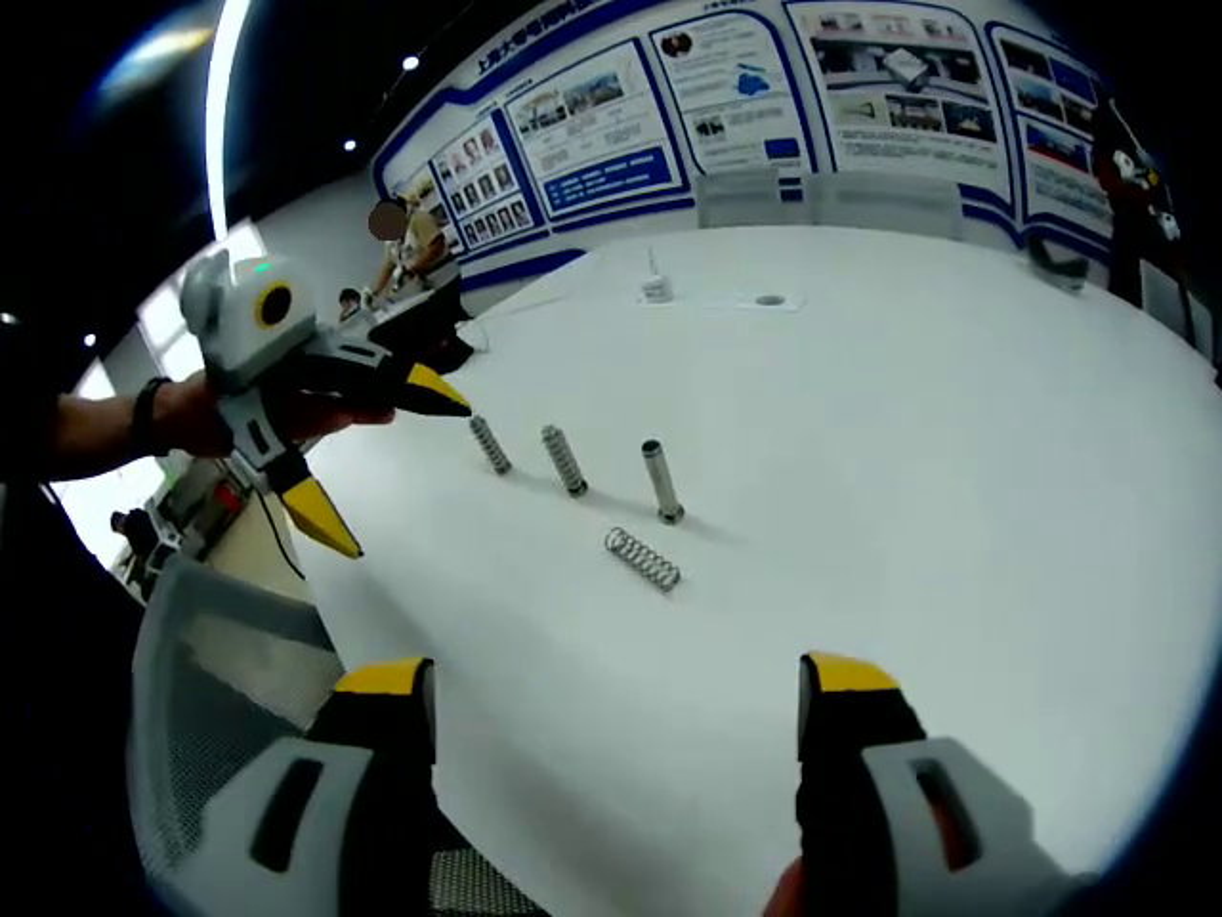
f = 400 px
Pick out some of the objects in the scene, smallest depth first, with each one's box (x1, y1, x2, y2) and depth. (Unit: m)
1. metal spring: [605, 527, 682, 592], 0.233 m
2. metal cylindrical pin: [642, 439, 685, 525], 0.248 m
3. metal spring: [542, 426, 588, 497], 0.271 m
4. metal spring: [470, 415, 512, 474], 0.315 m
5. gray mesh chair: [802, 172, 964, 241], 0.689 m
6. gray mesh chair: [695, 168, 798, 229], 1.552 m
7. blue white poster board: [432, 115, 538, 250], 2.516 m

